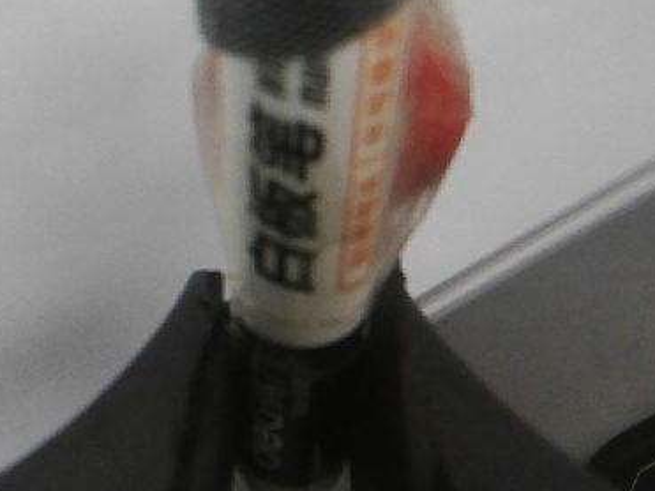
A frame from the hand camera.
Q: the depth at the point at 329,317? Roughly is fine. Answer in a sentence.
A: The point at 329,317 is at a depth of 9 cm.
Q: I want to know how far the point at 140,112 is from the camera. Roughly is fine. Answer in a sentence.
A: The point at 140,112 has a depth from the camera of 23 cm.
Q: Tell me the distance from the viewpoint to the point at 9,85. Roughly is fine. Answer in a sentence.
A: The point at 9,85 sits 21 cm from the camera.
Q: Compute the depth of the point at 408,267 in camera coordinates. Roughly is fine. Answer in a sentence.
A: The depth of the point at 408,267 is 28 cm.
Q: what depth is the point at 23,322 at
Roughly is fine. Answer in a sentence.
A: In this image, the depth of the point at 23,322 is roughly 26 cm.
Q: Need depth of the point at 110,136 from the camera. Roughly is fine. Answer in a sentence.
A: Looking through the camera, the point at 110,136 is about 23 cm away.
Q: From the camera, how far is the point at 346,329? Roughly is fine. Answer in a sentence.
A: Seen from the camera, the point at 346,329 lies at a depth of 9 cm.
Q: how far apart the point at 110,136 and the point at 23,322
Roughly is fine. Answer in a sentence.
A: From the point at 110,136 to the point at 23,322 it is 7 cm.
